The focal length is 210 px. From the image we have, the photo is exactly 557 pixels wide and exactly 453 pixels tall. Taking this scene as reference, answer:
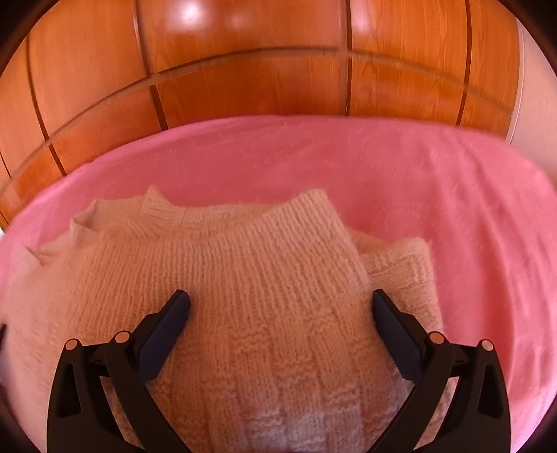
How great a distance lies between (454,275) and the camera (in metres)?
0.122

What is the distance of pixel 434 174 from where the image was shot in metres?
0.219

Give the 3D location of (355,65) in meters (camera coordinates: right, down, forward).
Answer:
(0.161, -0.349, 0.323)

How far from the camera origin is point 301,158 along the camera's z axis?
251mm

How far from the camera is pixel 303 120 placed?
341mm

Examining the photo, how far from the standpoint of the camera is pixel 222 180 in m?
0.232

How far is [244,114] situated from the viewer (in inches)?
15.48

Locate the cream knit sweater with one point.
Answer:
[251, 300]

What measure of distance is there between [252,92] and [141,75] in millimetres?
246

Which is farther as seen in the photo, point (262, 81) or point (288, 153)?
point (262, 81)

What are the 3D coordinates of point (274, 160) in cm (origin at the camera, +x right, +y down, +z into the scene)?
(-0.5, -8.8, 25.2)

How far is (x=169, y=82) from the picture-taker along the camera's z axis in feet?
1.026

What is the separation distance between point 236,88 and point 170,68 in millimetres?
151

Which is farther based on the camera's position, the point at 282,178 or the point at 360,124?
the point at 360,124

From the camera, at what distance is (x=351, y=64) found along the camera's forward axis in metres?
0.322

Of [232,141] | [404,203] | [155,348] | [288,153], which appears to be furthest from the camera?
[232,141]

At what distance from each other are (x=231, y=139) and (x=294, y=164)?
5.17 inches

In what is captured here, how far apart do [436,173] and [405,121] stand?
0.232 meters
